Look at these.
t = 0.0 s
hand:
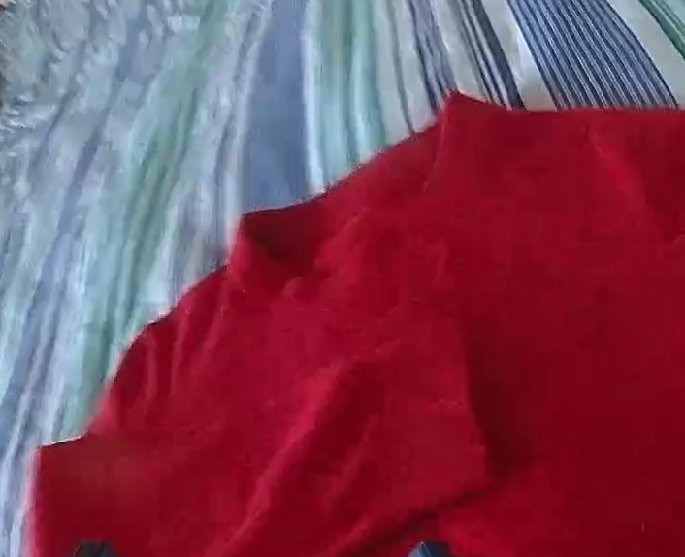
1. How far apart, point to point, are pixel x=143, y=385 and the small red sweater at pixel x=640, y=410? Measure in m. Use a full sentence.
Taking depth into account, pixel x=143, y=385 and the small red sweater at pixel x=640, y=410 are 0.270 m apart.
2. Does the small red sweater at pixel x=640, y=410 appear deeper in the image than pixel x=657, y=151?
No.
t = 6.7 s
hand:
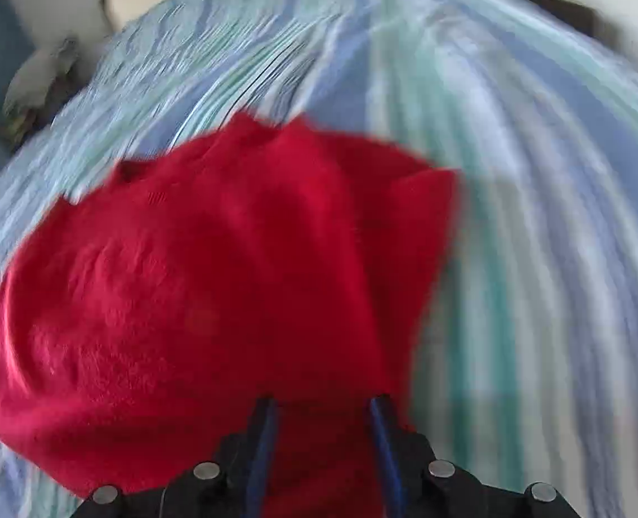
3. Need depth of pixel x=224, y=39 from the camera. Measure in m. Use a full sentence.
Looking through the camera, pixel x=224, y=39 is about 0.732 m away.
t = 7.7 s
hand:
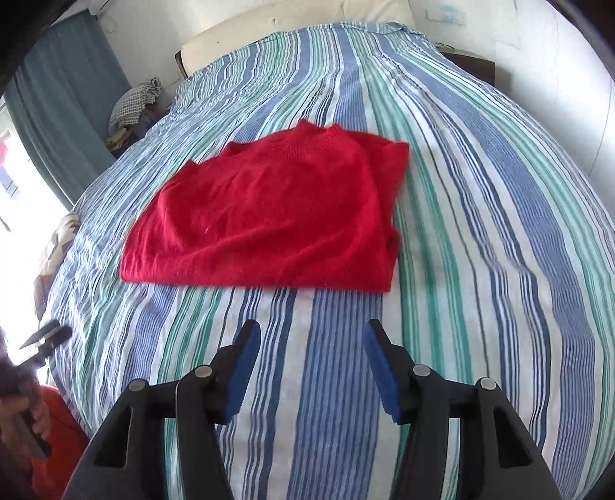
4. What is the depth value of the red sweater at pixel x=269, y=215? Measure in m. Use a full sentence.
Looking through the camera, the red sweater at pixel x=269, y=215 is about 0.230 m away.
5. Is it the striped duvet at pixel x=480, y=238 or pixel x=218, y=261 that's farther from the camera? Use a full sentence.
Checking the striped duvet at pixel x=480, y=238 against pixel x=218, y=261, the farther from the camera turns out to be pixel x=218, y=261.
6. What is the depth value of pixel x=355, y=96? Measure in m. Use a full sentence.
Along the camera's viewing axis, pixel x=355, y=96 is 0.381 m out.
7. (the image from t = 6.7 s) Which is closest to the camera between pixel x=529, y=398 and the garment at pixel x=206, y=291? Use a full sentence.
Between pixel x=529, y=398 and the garment at pixel x=206, y=291, the one more in the foreground is pixel x=529, y=398.
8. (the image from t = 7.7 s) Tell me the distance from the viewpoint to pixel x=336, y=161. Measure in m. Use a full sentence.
In camera coordinates, pixel x=336, y=161 has a depth of 0.248 m.
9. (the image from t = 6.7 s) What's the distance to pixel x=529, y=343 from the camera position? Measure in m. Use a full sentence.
The distance between the camera and pixel x=529, y=343 comes out to 0.111 m.
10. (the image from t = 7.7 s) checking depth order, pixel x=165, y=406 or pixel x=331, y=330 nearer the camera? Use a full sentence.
When pixel x=165, y=406 and pixel x=331, y=330 are compared by distance to the camera, the closer is pixel x=165, y=406.
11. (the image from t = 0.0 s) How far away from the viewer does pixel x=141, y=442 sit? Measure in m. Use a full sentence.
The distance between the lens and pixel x=141, y=442 is 0.304 m.
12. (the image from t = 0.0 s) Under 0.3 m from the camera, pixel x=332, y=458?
Yes.
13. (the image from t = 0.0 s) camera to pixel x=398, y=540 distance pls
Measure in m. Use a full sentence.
The photo places pixel x=398, y=540 at a depth of 0.195 m.
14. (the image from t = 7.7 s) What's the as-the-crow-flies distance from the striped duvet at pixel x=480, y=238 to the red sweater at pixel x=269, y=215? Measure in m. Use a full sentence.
As the crow flies, the striped duvet at pixel x=480, y=238 to the red sweater at pixel x=269, y=215 is 0.200 m.
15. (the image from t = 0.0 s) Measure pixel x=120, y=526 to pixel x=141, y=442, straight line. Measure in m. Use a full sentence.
A string stretched from pixel x=120, y=526 to pixel x=141, y=442 would measure 0.049 m.
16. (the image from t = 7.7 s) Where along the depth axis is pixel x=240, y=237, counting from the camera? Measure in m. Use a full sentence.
The estimated depth of pixel x=240, y=237 from the camera is 0.224 m.
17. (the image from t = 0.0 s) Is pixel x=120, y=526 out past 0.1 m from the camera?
Yes.
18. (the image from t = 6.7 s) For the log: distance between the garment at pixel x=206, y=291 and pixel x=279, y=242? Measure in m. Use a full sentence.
The garment at pixel x=206, y=291 and pixel x=279, y=242 sit about 0.038 m from each other.
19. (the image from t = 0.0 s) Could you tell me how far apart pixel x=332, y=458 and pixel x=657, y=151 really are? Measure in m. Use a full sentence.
A string stretched from pixel x=332, y=458 to pixel x=657, y=151 would measure 0.175 m.
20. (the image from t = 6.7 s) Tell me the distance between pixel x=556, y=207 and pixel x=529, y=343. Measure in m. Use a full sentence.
Between pixel x=556, y=207 and pixel x=529, y=343, the distance is 0.076 m.
